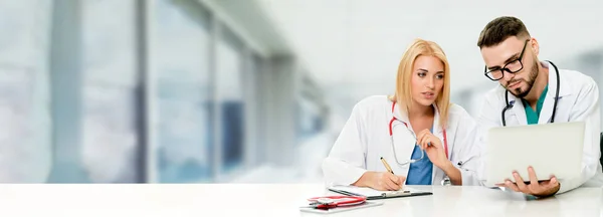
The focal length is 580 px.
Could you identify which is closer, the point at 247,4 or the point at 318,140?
the point at 247,4

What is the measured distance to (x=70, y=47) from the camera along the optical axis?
3.91 m

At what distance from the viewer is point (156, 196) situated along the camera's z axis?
5.99 ft

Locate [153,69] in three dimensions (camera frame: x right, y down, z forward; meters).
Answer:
(-1.21, -0.32, 4.72)

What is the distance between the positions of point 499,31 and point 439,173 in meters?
0.65

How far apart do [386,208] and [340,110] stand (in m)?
5.10

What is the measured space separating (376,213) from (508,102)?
37.0 inches

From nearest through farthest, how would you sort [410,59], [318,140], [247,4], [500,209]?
1. [500,209]
2. [410,59]
3. [247,4]
4. [318,140]

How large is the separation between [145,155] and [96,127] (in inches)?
21.6

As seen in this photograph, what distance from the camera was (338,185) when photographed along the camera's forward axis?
6.97ft

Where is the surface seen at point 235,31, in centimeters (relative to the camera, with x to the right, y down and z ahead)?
(-75, -88, 659)

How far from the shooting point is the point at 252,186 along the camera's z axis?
2.09m

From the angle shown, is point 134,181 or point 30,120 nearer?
point 30,120

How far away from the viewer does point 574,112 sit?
199cm

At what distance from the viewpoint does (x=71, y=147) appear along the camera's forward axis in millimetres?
3900

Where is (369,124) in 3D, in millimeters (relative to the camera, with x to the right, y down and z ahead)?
(289, 66, 2457)

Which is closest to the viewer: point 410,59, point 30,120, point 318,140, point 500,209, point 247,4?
point 500,209

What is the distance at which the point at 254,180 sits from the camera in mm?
6746

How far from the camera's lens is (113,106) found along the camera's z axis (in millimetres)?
4434

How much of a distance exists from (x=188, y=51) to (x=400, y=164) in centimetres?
365

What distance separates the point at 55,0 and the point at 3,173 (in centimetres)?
117

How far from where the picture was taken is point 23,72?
11.6 feet
